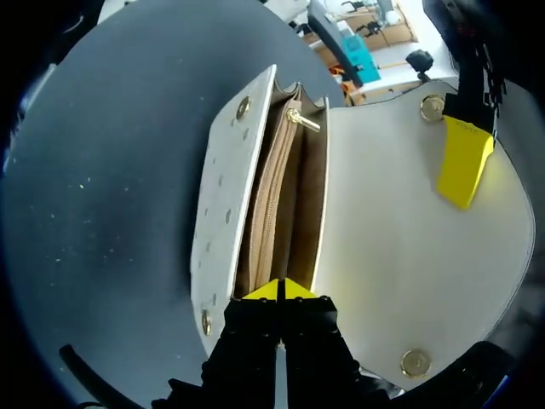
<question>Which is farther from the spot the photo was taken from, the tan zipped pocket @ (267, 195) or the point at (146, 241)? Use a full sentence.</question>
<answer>Between the tan zipped pocket @ (267, 195) and the point at (146, 241), the greater distance from the camera belongs to the point at (146, 241).</answer>
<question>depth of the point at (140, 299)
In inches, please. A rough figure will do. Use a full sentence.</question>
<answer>The distance between the lens and the point at (140, 299) is 5 inches.</answer>
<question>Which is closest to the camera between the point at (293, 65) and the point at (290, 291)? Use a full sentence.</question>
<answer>In the depth comparison of the point at (293, 65) and the point at (290, 291), the closer one is the point at (290, 291).</answer>
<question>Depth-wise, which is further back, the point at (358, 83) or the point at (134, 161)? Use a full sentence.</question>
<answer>Of the point at (358, 83) and the point at (134, 161), the one sitting further away is the point at (358, 83).</answer>
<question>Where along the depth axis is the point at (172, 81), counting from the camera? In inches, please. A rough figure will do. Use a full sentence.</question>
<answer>From the viewpoint of this photo, the point at (172, 81) is 6 inches away.</answer>
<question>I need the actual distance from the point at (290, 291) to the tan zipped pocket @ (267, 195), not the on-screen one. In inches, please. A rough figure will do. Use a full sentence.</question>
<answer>Between the point at (290, 291) and the tan zipped pocket @ (267, 195), the distance is 2 inches.</answer>
